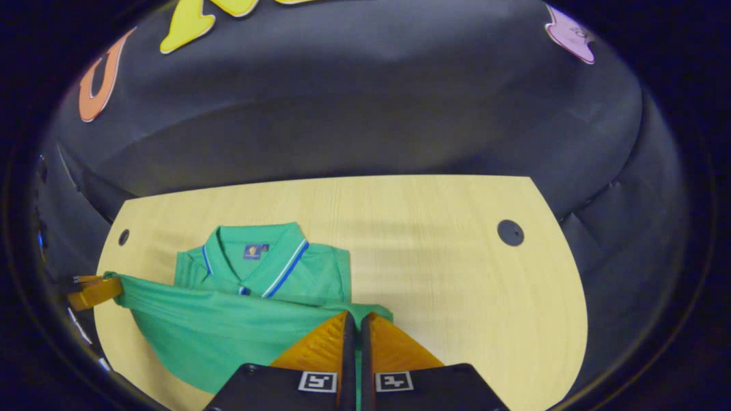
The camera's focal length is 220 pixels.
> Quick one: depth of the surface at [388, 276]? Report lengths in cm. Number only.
27.0
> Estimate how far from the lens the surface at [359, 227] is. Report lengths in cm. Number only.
32.9
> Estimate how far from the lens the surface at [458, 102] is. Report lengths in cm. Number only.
27.5
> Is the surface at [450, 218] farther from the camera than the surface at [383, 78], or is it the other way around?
surface at [450, 218]
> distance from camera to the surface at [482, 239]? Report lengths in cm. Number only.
30.6
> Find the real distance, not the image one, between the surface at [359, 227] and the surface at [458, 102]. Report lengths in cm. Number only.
26.6
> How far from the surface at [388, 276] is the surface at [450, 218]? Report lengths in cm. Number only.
14.9
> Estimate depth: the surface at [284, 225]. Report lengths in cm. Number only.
31.7
